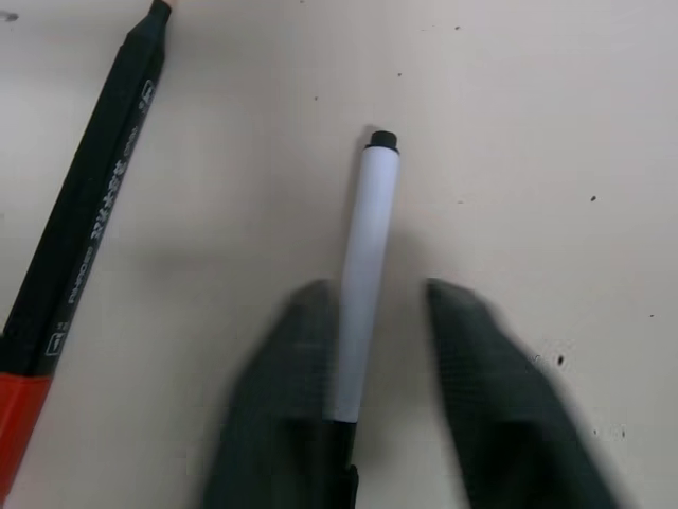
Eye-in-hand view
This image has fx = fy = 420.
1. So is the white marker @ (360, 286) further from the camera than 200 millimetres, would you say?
No.
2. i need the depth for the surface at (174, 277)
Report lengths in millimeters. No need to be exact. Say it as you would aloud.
One hundred one millimetres.
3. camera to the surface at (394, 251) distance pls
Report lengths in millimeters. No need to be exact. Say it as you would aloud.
One hundred five millimetres.
